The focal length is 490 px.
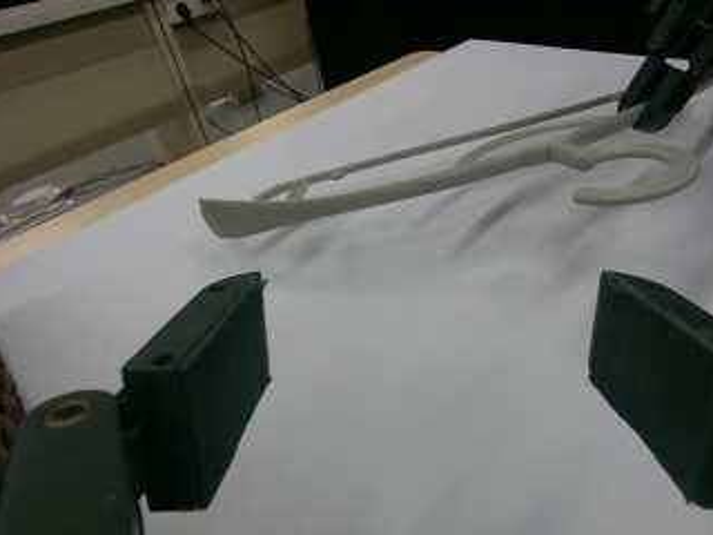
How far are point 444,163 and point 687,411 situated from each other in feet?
1.10

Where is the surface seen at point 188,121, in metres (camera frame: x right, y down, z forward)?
(-0.561, -0.492, 1.668)

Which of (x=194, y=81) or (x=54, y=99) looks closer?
(x=54, y=99)

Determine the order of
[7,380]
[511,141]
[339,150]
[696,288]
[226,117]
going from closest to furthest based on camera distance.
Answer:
[696,288] → [7,380] → [511,141] → [339,150] → [226,117]

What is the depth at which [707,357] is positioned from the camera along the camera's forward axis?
6.8cm

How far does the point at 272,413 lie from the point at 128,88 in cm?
156.8

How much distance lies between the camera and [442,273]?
28.5 centimetres

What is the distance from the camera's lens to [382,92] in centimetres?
54.0

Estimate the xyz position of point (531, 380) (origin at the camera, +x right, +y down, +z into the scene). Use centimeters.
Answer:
(8.0, 5.2, 21.6)

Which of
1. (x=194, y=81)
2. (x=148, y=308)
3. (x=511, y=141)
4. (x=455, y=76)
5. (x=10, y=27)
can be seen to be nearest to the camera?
(x=148, y=308)

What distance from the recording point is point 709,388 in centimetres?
6.7

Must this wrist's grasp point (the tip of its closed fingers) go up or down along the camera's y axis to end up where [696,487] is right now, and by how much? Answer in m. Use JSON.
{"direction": "down", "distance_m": 0.026}

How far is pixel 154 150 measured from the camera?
2102 millimetres

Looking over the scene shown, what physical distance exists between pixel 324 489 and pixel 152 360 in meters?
0.15

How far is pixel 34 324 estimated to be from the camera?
0.32 m

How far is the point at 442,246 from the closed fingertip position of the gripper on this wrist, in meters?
0.20

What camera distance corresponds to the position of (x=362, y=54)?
1489mm

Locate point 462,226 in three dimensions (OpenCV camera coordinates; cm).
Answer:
(7.1, -2.7, 31.8)

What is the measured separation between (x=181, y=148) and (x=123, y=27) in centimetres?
47.2

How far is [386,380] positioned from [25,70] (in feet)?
5.07

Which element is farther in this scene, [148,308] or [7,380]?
[148,308]

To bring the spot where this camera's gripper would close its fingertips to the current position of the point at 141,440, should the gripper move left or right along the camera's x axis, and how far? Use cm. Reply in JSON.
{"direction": "left", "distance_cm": 4.8}

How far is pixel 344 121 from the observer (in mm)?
494

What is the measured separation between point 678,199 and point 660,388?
10.86 inches

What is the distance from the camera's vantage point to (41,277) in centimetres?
36.4

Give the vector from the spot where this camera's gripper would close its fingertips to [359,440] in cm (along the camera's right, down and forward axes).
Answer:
(-1.6, 6.8, 9.7)

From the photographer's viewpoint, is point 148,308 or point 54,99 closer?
point 148,308
